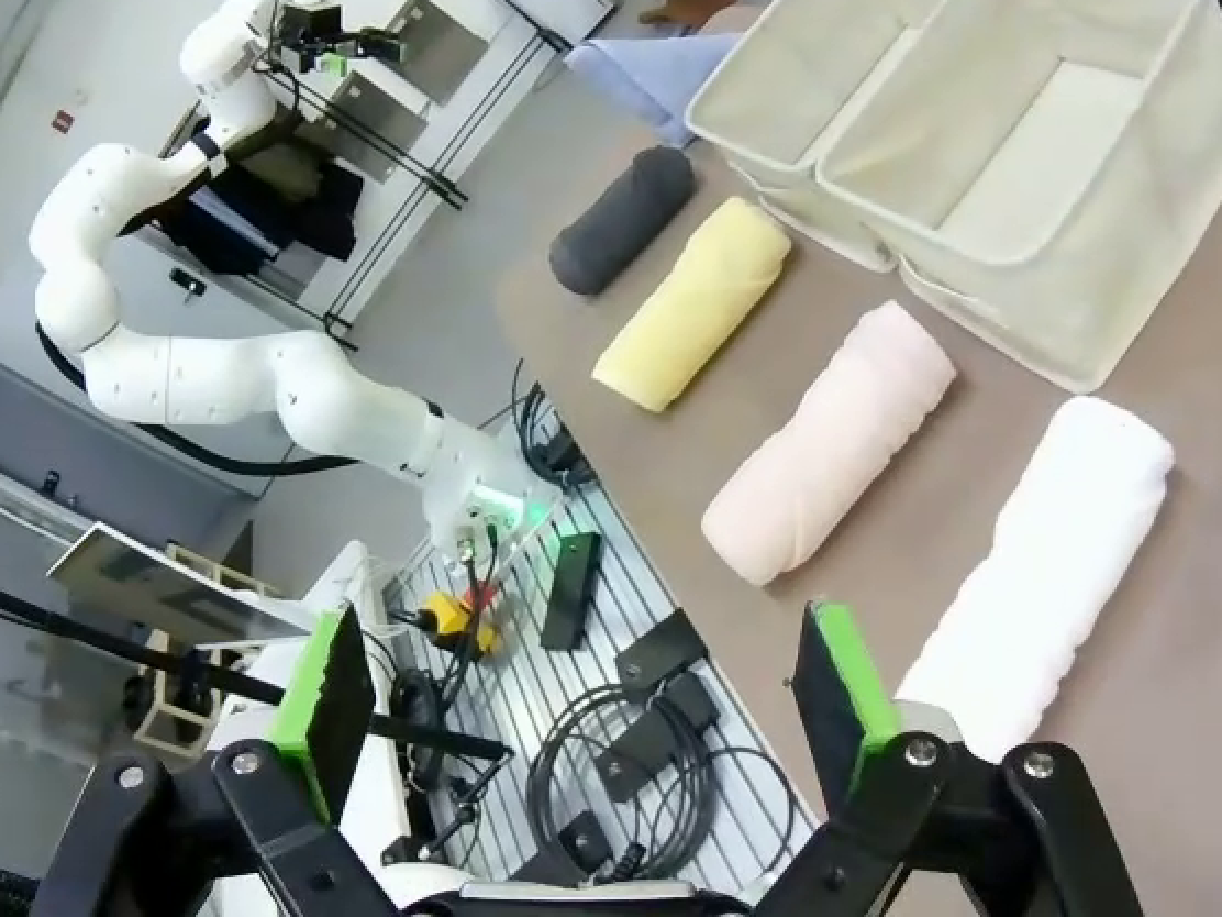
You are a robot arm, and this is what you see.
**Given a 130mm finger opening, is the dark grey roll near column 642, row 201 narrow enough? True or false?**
true

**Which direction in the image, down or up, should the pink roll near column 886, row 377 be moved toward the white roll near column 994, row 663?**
down

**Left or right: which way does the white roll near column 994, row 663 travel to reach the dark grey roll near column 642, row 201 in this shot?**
left

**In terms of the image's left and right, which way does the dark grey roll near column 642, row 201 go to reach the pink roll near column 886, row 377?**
right

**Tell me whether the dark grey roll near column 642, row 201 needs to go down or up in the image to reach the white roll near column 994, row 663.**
down

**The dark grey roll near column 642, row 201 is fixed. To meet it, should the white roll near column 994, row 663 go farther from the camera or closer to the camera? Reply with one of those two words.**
farther

